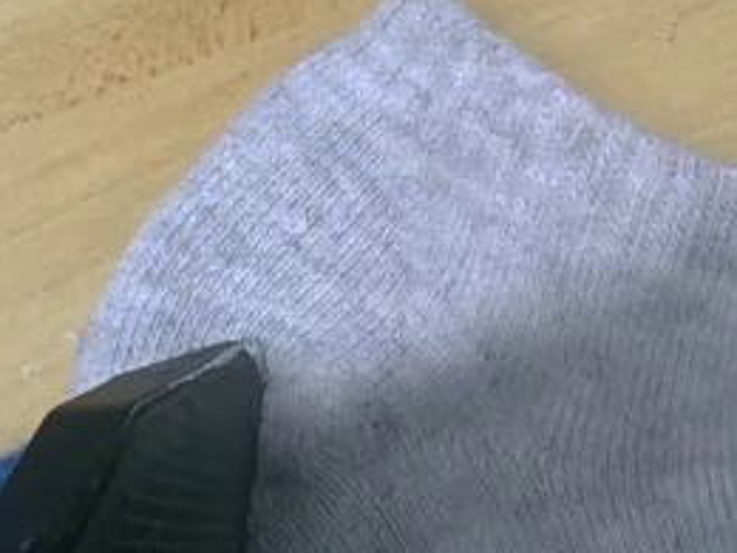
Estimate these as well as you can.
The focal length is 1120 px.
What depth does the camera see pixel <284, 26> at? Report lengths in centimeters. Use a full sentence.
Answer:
Along the camera's viewing axis, pixel <284, 26> is 13.2cm out.
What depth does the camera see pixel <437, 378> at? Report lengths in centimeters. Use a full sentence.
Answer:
Along the camera's viewing axis, pixel <437, 378> is 10.0cm out.
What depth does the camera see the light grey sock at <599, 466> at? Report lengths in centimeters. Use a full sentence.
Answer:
Along the camera's viewing axis, the light grey sock at <599, 466> is 9.7cm out.
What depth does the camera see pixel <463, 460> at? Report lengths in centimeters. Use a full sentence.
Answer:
Along the camera's viewing axis, pixel <463, 460> is 10.0cm out.
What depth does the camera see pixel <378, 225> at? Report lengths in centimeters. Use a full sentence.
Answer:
Along the camera's viewing axis, pixel <378, 225> is 11.2cm out.
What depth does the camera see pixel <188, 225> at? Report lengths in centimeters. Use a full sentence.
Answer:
Along the camera's viewing axis, pixel <188, 225> is 11.6cm out.
